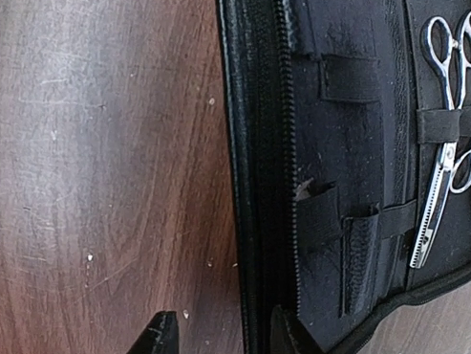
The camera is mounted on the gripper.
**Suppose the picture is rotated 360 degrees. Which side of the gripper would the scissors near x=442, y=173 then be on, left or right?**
right

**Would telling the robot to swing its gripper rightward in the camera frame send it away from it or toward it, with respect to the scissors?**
toward it

